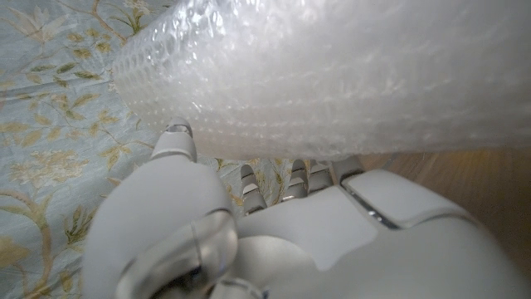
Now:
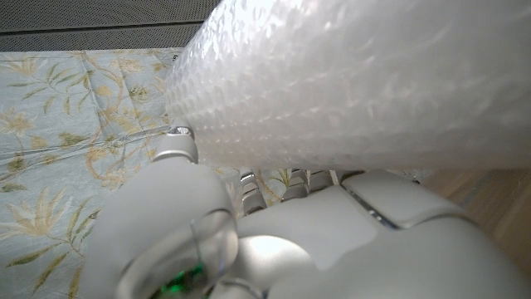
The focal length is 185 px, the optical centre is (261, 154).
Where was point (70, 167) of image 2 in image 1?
out of view
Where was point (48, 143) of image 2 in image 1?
out of view
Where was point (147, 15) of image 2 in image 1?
out of view
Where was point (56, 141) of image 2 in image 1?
out of view
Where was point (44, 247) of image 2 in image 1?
out of view
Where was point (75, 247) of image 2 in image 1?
out of view
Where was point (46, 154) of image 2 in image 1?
out of view
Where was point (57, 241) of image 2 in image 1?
out of view
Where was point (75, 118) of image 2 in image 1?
out of view
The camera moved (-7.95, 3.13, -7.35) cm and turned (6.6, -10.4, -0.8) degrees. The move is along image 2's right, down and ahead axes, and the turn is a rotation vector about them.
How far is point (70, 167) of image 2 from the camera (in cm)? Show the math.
In image 1: out of view, so can't triangulate
Depth by eye: about 40.6 cm
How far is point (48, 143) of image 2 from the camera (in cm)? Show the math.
In image 1: out of view, so can't triangulate
Depth by eye: about 41.5 cm
